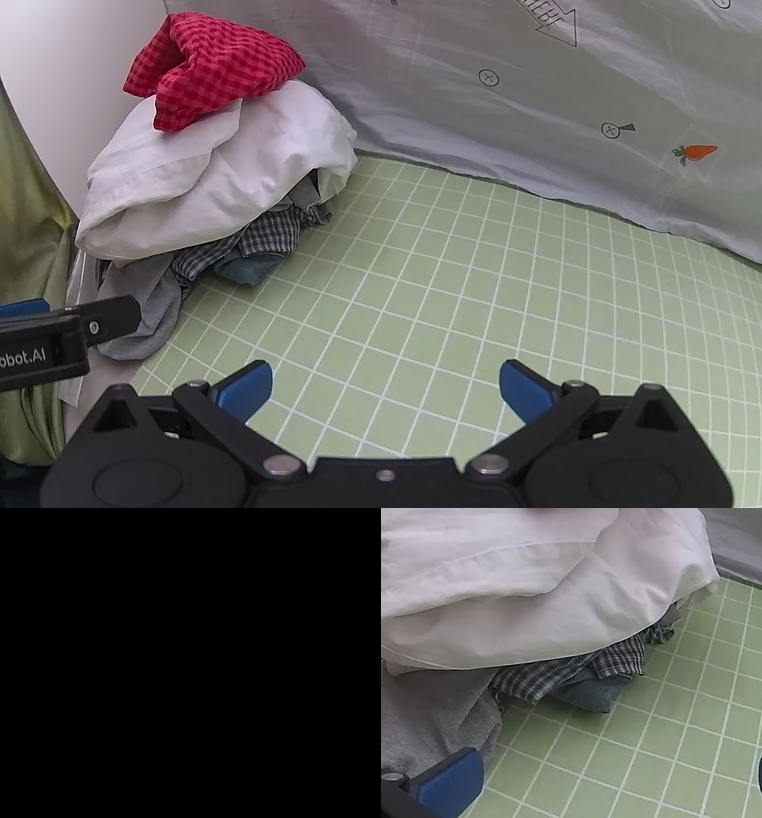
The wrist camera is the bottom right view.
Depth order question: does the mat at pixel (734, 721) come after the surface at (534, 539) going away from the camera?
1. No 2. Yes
2.
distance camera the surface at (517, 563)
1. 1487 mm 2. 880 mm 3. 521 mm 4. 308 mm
4.
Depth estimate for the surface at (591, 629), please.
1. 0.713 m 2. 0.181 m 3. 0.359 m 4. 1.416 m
3.
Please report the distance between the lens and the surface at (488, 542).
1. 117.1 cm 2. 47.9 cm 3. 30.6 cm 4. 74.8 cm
3.
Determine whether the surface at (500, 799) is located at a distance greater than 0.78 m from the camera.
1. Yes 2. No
2.
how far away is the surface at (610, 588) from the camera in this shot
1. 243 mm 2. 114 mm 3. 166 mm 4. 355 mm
4.
